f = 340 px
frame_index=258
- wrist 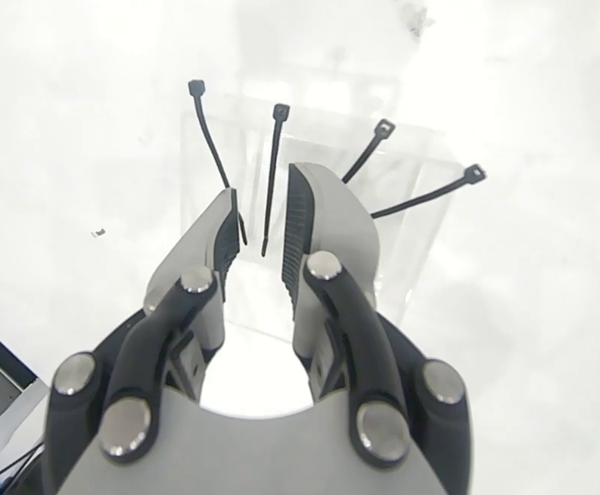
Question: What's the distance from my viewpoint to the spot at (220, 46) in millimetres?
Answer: 131 mm.

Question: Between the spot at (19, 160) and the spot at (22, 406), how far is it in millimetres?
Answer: 426 mm.

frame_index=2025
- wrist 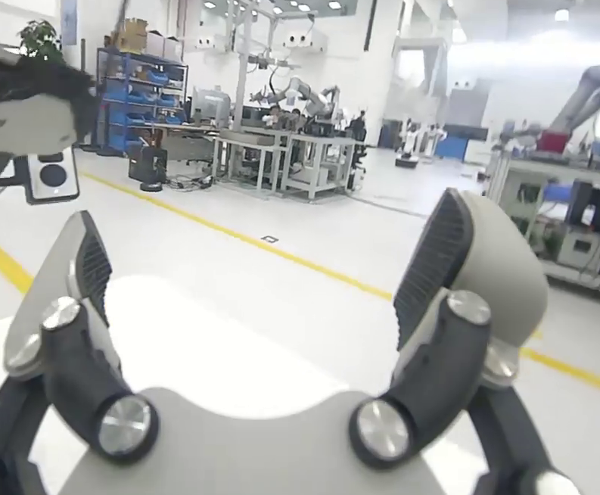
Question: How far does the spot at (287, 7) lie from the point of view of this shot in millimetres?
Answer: 5735 mm.

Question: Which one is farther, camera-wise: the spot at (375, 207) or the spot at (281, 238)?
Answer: The spot at (375, 207).

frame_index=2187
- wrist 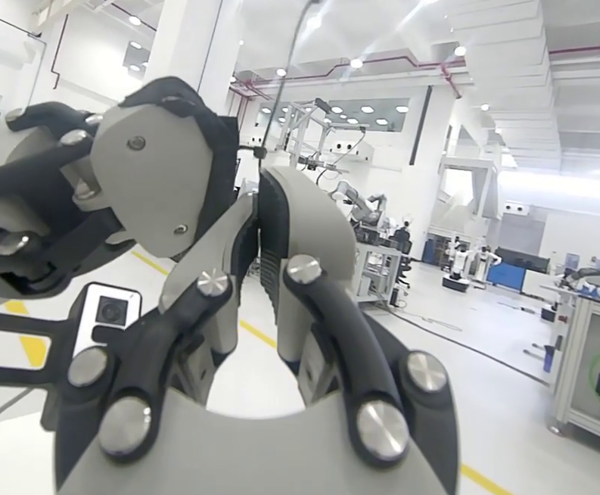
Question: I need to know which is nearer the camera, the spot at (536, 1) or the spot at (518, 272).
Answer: The spot at (536, 1).

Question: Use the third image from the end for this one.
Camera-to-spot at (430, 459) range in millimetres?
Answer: 67 mm.

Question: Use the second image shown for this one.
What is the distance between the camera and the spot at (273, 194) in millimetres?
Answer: 4238 mm.

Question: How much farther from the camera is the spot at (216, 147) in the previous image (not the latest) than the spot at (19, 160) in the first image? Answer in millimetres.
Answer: 3923 mm.

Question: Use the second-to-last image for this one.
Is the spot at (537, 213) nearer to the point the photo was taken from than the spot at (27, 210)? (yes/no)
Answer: No.

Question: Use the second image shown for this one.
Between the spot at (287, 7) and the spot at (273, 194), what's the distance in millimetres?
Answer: 4159 mm.

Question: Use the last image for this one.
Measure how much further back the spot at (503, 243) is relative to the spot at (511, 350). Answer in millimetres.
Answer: 2914 mm.

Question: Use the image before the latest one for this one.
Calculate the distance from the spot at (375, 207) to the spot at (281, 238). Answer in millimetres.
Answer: 1986 mm.

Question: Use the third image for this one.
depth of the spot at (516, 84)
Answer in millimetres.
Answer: 5625 mm.

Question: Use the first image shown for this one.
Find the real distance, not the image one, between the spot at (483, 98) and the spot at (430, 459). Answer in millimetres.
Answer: 118 mm.

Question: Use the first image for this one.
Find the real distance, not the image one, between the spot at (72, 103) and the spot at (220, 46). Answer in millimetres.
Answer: 96 mm.

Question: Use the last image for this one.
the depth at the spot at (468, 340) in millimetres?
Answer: 4207 mm.

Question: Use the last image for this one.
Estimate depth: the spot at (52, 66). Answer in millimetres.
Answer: 5598 mm.

